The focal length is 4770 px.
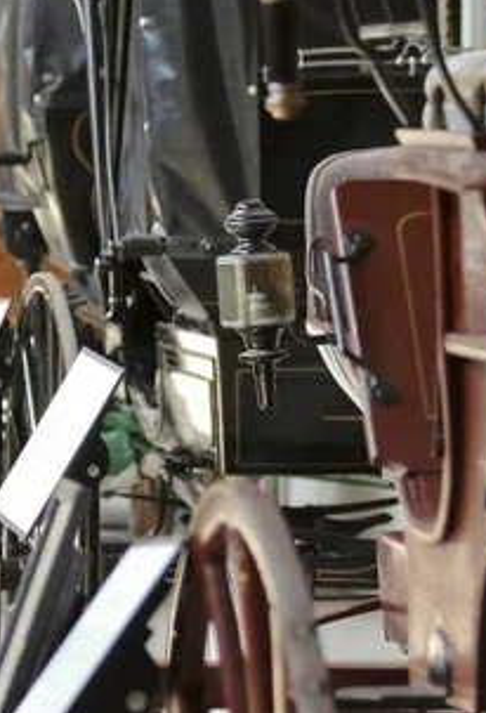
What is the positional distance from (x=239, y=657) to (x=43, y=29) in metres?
7.62

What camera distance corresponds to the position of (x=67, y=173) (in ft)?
37.5

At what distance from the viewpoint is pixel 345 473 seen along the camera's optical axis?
9.11m

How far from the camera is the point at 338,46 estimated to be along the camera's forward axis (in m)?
9.20

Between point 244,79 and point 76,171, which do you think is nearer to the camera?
point 244,79

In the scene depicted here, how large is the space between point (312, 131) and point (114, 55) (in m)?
0.63

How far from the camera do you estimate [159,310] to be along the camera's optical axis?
32.1ft

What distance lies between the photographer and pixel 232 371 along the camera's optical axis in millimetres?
8794

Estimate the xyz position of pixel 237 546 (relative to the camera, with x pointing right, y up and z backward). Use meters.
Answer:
(0.00, -0.16, -4.03)

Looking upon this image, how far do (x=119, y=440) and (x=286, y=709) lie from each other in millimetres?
7551

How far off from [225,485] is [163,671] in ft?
0.70

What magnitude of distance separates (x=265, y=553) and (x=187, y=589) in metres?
0.40

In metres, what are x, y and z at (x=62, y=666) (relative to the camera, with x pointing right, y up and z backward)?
(-0.16, -0.27, -4.14)

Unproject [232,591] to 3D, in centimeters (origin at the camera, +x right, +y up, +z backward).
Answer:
(-1, -22, -443)

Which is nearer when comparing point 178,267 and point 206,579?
point 206,579

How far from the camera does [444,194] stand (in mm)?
4508

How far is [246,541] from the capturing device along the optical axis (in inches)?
155

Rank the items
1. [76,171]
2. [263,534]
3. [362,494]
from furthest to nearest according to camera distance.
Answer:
[362,494], [76,171], [263,534]

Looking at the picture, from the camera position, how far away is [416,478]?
469 centimetres

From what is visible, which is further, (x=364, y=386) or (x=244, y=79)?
(x=244, y=79)

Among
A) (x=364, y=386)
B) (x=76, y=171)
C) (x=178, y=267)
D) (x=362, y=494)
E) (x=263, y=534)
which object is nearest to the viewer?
(x=263, y=534)

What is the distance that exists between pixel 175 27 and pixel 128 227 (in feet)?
1.94

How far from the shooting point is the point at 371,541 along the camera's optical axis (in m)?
8.72
